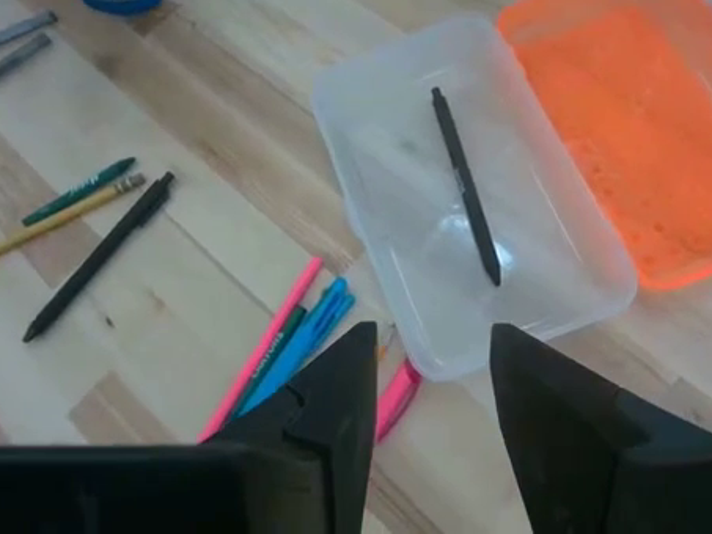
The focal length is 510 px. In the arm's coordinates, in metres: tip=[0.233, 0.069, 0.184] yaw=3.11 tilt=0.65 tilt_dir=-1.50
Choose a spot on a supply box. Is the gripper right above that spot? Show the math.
Supply box: at (550, 252)
Going straight down, the gripper lands at: (431, 383)
Error right in the image ≈ 0.077 m
Error up in the image ≈ 0.079 m
Image right, in the arm's axes = (cos(yaw), sin(yaw)) = (cos(3.11), sin(3.11)) = (-1.000, 0.032)
Image up, in the arm's axes = (-sin(yaw), cos(yaw)) = (-0.032, -1.000)
Move = error right × image right + error up × image up = 0.077 × (-1.000, 0.032) + 0.079 × (-0.032, -1.000) = (-0.080, -0.077) m
Goal = tip + move = (0.233, 0.069) + (-0.080, -0.077) = (0.153, -0.008) m
Length of the move = √((-0.080)² + (-0.077)²) = 0.111 m
Lined up (within 0.02 m)? 0.111 ≥ 0.02, so no
